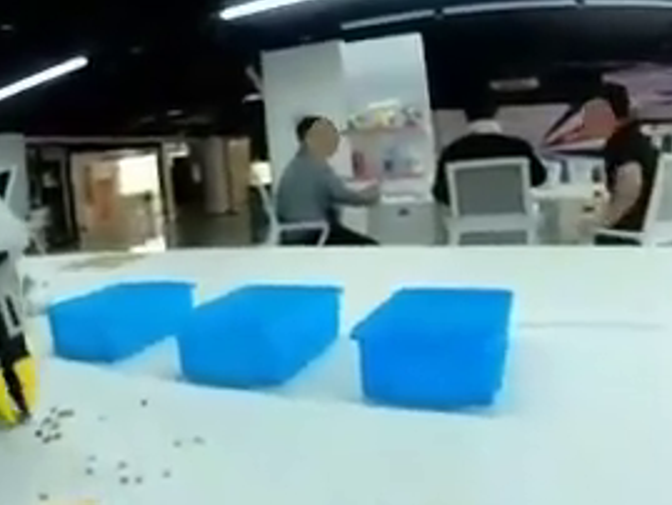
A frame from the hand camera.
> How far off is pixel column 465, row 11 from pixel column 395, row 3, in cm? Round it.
roughly 72 centimetres
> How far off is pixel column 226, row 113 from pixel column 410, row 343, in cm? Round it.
roughly 442 centimetres
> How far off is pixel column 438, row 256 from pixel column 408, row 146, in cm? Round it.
roughly 321 centimetres
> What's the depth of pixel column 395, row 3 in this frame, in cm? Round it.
roughly 450 centimetres
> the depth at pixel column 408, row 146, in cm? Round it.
roughly 413 centimetres
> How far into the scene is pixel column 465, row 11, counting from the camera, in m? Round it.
roughly 4.65 metres
